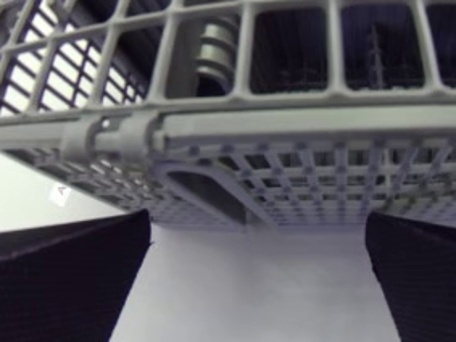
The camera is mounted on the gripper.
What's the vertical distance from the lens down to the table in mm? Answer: It's 164 mm up.
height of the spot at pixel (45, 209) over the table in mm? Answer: It's 0 mm up.
